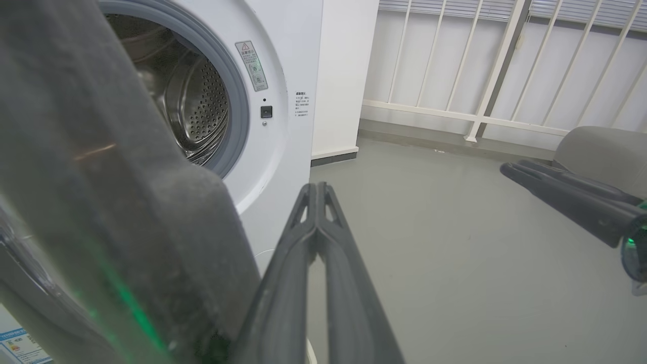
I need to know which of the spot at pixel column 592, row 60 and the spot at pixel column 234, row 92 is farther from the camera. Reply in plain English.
The spot at pixel column 592, row 60.
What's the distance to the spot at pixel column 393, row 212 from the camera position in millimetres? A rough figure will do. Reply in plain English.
The depth is 1010 millimeters.
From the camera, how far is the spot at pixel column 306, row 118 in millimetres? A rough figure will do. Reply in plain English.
488 millimeters, roughly.
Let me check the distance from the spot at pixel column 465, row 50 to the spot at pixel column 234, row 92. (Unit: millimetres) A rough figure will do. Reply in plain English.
The distance is about 1389 millimeters.
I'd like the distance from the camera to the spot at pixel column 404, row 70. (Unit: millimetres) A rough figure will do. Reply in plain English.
Around 1496 millimeters.
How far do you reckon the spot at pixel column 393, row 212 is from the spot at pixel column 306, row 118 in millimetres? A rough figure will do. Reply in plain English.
They're about 665 millimeters apart.
